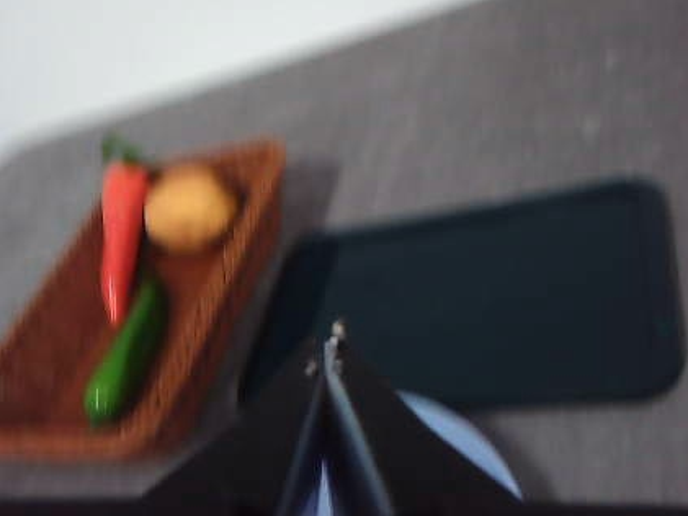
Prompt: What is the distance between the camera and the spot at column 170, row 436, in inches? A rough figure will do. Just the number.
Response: 18

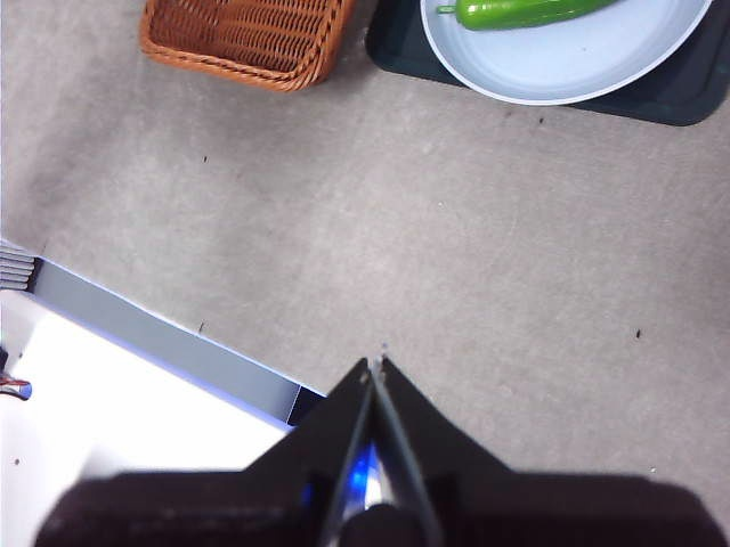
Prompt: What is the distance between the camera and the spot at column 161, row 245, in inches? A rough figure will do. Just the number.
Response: 19

